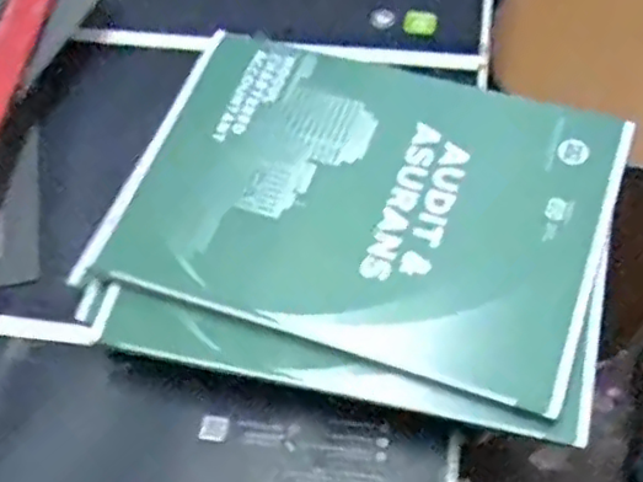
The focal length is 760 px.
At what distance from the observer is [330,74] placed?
0.571m

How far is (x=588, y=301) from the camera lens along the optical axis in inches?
17.84

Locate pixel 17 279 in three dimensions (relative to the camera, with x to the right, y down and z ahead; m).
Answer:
(-0.222, 0.029, 0.564)

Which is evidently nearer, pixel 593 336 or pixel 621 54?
pixel 593 336

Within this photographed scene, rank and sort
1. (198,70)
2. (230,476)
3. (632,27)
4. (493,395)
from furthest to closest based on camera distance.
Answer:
(632,27)
(198,70)
(230,476)
(493,395)

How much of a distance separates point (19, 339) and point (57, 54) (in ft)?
0.847

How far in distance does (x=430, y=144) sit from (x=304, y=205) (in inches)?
3.84

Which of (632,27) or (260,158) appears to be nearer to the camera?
(260,158)

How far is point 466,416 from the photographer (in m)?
0.446

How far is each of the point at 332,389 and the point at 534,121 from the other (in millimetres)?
232

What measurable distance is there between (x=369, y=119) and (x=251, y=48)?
0.392 ft

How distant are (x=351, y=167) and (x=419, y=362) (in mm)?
150

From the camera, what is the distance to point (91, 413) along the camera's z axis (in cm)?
51.1

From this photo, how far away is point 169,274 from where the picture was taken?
1.633 feet

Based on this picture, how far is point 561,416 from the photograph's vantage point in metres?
0.435

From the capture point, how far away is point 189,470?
1.624ft

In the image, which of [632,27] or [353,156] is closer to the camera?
[353,156]

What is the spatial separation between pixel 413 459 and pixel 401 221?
0.154m

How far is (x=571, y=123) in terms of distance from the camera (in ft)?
1.687

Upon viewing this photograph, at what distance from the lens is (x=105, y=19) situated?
2.249 feet

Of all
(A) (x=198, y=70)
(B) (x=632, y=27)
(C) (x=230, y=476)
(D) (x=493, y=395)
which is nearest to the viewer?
(D) (x=493, y=395)

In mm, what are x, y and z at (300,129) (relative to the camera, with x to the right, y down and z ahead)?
(-14, -78, 544)

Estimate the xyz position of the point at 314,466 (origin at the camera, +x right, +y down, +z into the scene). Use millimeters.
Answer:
(-5, 147, 487)
